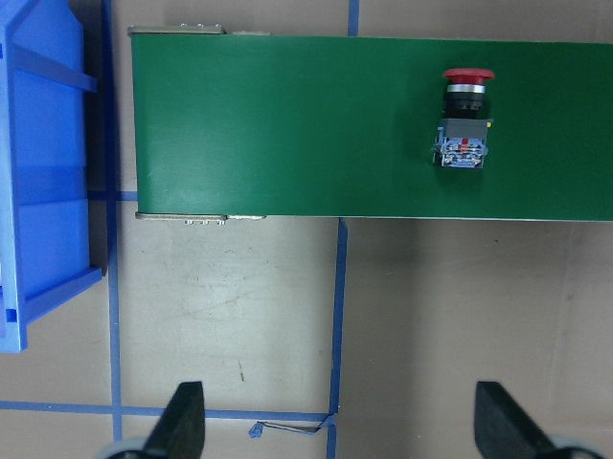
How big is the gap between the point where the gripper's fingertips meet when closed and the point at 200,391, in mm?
51

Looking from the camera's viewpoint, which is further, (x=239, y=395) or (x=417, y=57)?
(x=239, y=395)

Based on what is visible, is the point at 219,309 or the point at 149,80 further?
the point at 219,309

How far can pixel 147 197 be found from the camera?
38.5cm

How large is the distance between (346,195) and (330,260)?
101 millimetres

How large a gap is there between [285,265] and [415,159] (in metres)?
0.17

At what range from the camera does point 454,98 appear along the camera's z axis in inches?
14.18

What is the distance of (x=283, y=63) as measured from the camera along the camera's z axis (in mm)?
370

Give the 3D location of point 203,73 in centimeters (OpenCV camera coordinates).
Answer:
(-8.8, -13.2, 37.1)

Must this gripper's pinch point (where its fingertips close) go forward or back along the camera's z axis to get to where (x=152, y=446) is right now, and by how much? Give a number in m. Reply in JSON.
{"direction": "back", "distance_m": 0.050}

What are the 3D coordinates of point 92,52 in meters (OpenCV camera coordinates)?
(-0.212, -0.176, 0.434)

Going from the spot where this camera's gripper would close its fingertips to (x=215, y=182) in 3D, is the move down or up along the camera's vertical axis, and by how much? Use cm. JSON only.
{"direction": "up", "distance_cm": 10.0}

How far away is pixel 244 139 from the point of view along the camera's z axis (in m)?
0.38

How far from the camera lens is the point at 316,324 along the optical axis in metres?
0.48

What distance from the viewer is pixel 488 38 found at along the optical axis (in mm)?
433

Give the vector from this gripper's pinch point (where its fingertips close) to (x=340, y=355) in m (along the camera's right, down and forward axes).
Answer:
(0.022, 0.077, 0.321)

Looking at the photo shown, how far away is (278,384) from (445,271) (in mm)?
219

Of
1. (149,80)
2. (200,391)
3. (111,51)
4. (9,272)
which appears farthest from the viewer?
(111,51)

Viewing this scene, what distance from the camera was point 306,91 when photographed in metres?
0.37

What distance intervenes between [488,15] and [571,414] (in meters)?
0.43

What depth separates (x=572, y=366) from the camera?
0.48 m

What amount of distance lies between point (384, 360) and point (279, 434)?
0.14 m

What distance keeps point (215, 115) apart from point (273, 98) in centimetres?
5.1

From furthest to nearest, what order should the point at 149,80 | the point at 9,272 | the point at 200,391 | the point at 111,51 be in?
the point at 111,51 → the point at 149,80 → the point at 9,272 → the point at 200,391

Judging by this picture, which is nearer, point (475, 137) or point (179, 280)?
point (475, 137)

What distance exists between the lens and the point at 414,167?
1.260 ft

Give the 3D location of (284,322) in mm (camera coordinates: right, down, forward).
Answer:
(-26, 98, 476)
